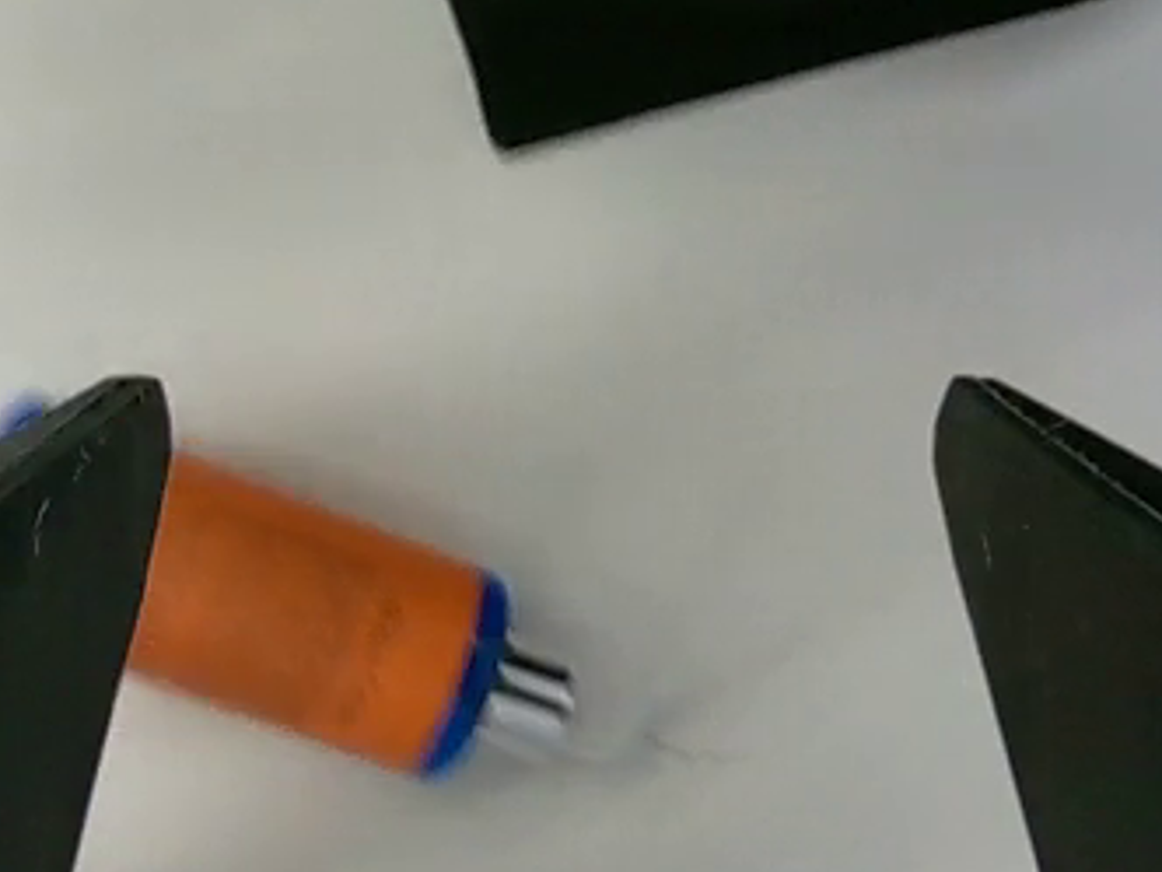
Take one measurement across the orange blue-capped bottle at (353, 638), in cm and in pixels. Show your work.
Physical span ~ 5.4 cm
Edge pixels: (314, 742), (394, 532)
Apparent span = sqrt((394 - 314)**2 + (742 - 532)**2) = 225 px
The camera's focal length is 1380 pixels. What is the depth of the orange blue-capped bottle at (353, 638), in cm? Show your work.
Depth = focal length * physical span / apparent span = 1380 * 5.4 / 225 = 33.1 cm
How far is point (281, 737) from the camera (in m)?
0.372
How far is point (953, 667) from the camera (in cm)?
42.6
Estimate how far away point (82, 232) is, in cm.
38.3
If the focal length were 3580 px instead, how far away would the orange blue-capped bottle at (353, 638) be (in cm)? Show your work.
Depth = focal length * physical span / apparent span = 3580 * 5.4 / 225 = 85.9 cm
